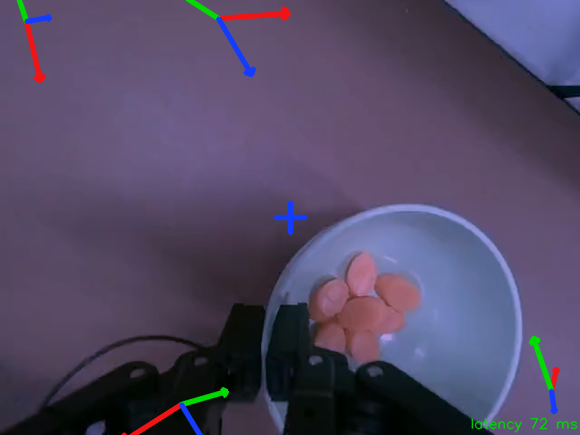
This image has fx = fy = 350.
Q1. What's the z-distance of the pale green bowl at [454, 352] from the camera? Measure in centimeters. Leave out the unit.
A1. 17.4

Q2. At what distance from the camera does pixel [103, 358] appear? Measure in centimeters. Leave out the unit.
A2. 18.8

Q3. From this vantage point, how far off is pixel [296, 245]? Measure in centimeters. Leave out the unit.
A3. 20.4

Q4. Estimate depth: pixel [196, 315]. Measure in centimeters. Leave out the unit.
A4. 19.6

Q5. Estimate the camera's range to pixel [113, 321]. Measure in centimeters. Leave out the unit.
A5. 18.8

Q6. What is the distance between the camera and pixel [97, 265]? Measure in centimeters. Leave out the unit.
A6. 18.6

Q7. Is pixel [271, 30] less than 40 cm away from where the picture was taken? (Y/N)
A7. Y.

